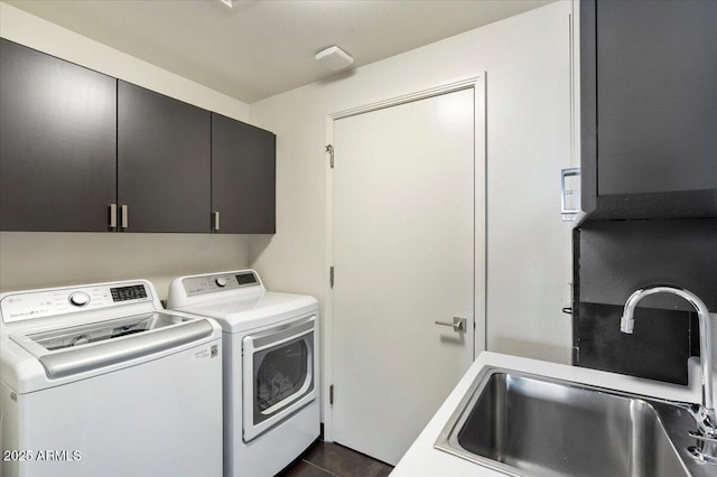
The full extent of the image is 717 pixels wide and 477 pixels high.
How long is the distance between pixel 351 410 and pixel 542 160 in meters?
1.85

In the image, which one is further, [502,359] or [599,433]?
[502,359]

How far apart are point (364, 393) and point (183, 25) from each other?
2.32m

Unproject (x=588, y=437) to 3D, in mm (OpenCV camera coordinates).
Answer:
(746, 644, 1064)

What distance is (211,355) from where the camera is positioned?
156cm

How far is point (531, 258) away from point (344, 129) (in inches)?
54.0

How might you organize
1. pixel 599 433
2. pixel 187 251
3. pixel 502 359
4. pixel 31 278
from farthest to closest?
pixel 187 251
pixel 31 278
pixel 502 359
pixel 599 433

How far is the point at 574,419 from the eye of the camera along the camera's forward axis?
1102 mm

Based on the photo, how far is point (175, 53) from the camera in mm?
1955

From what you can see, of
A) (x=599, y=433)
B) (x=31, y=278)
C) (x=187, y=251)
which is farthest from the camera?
(x=187, y=251)

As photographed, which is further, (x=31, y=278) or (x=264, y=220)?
(x=264, y=220)

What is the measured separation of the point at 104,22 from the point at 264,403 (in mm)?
2169

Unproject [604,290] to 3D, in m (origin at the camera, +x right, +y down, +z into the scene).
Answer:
(0.88, 0.19, 1.18)

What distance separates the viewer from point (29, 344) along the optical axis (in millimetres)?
1219

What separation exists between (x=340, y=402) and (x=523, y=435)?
4.37 feet

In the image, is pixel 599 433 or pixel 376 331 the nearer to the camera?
pixel 599 433

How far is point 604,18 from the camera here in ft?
1.74

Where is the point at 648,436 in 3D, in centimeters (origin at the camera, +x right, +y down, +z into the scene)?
(86, 59, 98)

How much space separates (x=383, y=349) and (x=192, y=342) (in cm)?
108

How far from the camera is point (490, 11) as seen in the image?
161cm

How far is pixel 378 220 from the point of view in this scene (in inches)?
80.1

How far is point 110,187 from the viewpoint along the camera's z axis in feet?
5.24

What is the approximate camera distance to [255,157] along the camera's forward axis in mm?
2354
